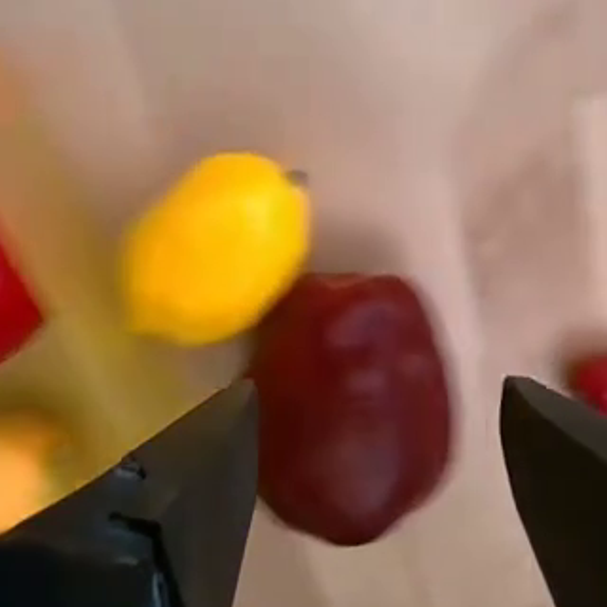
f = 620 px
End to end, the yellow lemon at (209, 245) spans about 7 centimeters.
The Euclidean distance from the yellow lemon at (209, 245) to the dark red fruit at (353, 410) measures 7 centimeters.
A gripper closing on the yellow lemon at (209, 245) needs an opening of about 5 centimeters.
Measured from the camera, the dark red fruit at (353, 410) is 19 centimeters away.
